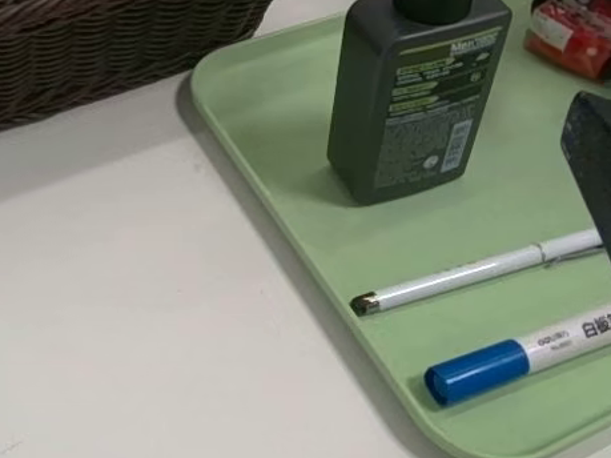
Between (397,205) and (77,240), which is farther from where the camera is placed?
(397,205)

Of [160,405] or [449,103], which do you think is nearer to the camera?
[160,405]

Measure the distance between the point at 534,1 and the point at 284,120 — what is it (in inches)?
6.32

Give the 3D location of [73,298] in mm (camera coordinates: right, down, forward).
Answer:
(-103, 31, 374)

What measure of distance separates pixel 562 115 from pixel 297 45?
5.81 inches

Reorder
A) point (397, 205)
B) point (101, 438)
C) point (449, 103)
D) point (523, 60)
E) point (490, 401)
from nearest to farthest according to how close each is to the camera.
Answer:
point (101, 438), point (490, 401), point (449, 103), point (397, 205), point (523, 60)

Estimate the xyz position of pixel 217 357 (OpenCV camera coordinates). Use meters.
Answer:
(-0.038, 0.053, 0.363)

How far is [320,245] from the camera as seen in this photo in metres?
0.40

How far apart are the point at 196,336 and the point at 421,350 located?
0.307ft

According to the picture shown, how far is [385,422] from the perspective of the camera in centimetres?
35.2

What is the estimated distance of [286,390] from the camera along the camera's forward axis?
0.36 m

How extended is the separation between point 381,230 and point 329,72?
0.381 feet

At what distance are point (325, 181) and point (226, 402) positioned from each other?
129 millimetres

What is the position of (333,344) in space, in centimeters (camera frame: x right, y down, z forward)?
(1.0, 4.8, 37.3)

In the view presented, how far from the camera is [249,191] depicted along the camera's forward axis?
1.392ft

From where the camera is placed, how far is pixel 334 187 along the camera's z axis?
0.43m

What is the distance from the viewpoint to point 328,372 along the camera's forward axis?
0.36 meters

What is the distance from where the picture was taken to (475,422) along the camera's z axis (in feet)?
1.16

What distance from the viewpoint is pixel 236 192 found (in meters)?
0.42

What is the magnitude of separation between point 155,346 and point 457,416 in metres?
0.12

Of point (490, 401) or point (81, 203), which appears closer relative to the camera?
point (490, 401)

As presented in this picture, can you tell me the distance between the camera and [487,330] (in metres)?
0.38

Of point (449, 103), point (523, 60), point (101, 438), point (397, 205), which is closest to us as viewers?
point (101, 438)
